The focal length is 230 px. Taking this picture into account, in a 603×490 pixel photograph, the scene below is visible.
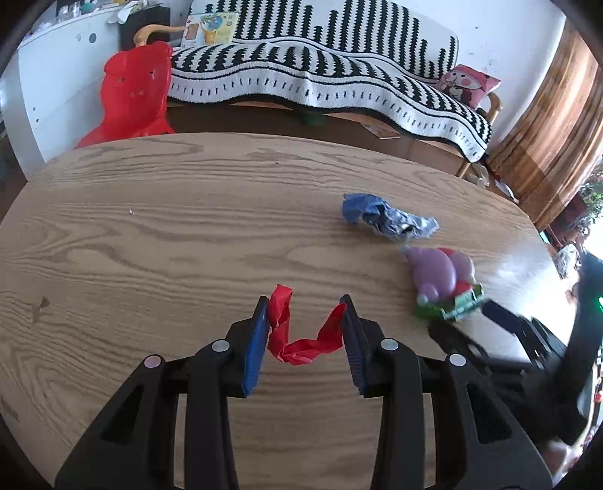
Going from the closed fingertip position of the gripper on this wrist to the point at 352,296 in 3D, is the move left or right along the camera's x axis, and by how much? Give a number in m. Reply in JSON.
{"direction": "right", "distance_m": 0.043}

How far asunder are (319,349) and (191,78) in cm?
92.6

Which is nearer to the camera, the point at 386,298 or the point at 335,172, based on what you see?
the point at 386,298

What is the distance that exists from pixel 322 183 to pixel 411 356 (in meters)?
0.226

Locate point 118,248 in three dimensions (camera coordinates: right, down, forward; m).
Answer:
(-0.178, 0.005, 0.173)

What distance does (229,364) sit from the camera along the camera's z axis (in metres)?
0.069

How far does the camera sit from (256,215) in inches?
8.76

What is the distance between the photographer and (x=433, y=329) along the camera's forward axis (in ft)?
0.477

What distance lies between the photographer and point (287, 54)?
2.075 feet

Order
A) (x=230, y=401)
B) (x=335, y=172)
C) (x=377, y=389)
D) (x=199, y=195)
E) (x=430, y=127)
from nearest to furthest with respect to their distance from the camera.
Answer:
(x=377, y=389)
(x=230, y=401)
(x=199, y=195)
(x=335, y=172)
(x=430, y=127)

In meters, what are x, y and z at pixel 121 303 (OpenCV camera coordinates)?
(-0.153, 0.050, 0.147)

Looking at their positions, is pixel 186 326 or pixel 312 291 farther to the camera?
pixel 312 291

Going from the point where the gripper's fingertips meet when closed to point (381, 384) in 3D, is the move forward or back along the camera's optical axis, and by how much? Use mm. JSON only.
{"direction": "back", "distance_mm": 69}

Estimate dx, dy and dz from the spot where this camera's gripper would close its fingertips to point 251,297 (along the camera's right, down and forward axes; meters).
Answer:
(-0.039, 0.007, 0.045)

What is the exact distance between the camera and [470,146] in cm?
79.4

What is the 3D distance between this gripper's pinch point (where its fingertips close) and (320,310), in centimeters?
5.3

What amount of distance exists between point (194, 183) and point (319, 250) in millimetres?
157

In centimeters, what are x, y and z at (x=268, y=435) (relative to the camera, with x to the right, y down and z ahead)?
(-2.3, 13.1, 11.7)

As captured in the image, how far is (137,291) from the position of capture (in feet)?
0.513

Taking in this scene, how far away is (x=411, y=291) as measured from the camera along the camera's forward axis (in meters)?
0.201

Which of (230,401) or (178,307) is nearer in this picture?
(230,401)

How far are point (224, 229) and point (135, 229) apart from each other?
3.81 inches

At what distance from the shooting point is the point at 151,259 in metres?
0.175

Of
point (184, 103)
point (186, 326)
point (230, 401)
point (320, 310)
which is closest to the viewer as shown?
point (230, 401)

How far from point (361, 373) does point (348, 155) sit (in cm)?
30.1

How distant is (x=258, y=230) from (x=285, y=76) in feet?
2.347

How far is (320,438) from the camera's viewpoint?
0.395 ft
